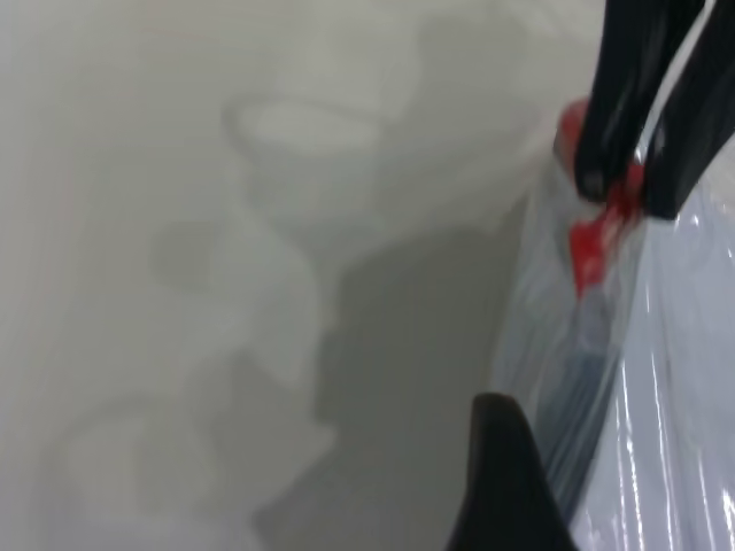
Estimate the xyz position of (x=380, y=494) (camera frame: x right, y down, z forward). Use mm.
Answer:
(2, 72, 243)

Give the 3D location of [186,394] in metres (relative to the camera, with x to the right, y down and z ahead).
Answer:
(-0.065, 0.038, 0.242)

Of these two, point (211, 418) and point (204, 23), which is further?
point (204, 23)

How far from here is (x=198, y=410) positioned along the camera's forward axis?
9.44 inches

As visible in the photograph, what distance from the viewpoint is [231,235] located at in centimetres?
27.9

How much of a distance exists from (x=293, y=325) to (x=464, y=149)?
132mm

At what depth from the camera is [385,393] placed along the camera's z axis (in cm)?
26.3

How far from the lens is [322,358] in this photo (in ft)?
0.860

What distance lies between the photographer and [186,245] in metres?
0.271

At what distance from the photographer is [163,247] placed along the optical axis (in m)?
0.268

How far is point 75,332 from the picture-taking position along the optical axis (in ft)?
0.792

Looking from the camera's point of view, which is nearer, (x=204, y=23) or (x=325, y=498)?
(x=325, y=498)

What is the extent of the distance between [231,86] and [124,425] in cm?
16.2

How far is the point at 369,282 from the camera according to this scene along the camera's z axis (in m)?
0.286

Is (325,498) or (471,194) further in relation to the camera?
(471,194)

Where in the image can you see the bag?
[655, 380]

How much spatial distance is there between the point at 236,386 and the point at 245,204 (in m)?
0.080

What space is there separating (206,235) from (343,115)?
0.314 feet
